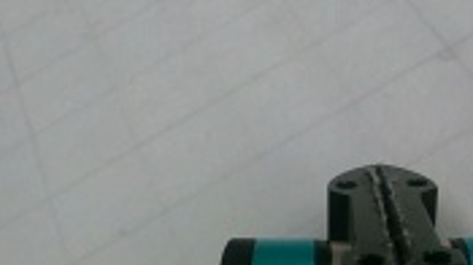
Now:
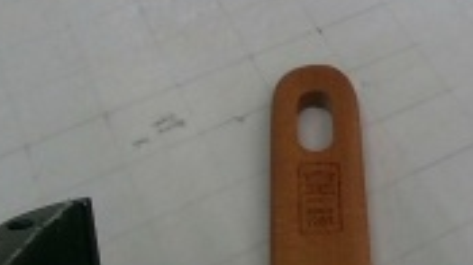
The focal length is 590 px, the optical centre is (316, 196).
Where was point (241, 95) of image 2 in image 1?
out of view
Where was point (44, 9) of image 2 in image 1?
out of view
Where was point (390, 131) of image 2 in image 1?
out of view
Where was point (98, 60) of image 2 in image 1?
out of view
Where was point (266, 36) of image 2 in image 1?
out of view
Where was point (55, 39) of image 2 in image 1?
out of view
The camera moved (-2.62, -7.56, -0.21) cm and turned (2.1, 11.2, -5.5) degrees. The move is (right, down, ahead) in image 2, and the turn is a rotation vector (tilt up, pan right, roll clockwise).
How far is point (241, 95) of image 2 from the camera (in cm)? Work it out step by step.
Match in image 1: out of view, so can't triangulate
Depth by eye: about 17.5 cm
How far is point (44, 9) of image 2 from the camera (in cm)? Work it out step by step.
Match in image 1: out of view, so can't triangulate
Depth by eye: about 19.3 cm
